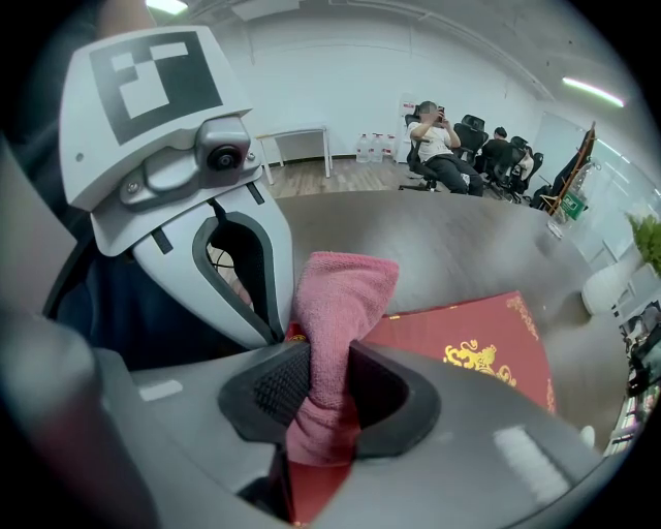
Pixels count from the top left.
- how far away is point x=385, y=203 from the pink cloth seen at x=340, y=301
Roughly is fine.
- About 11 in.
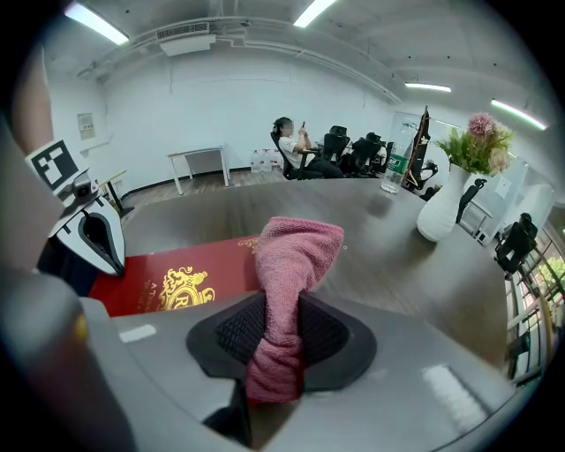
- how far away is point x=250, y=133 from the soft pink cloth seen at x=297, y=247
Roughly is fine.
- About 127 in.
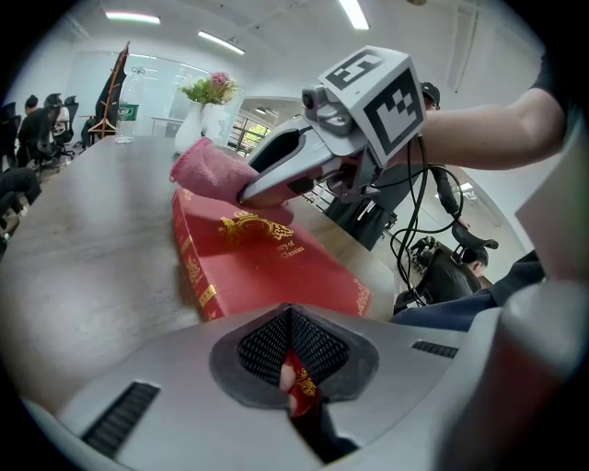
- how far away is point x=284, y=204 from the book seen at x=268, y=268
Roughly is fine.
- About 3 in.
